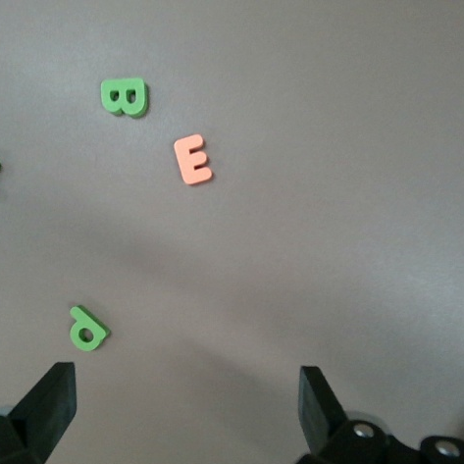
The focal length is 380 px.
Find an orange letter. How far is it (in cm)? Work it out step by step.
Position in the image: (190, 162)
Edges: (187, 137), (199, 182)
Apparent size = sqrt((199 - 187)^2 + (182 - 137)^2) = 47 px
True size ≈ 3.2 cm
Depth = focal length * true size / apparent size = 380 * 3.2 / 47 = 25.9 cm
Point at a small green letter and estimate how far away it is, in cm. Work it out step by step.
Position in the image: (125, 95)
Edges: (101, 98), (147, 98)
Apparent size = 147 - 101 = 46 px
True size ≈ 3.3 cm
Depth = focal length * true size / apparent size = 380 * 3.3 / 46 = 27.3 cm
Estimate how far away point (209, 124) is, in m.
0.27
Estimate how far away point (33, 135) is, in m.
0.28
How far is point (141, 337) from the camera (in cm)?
28.5
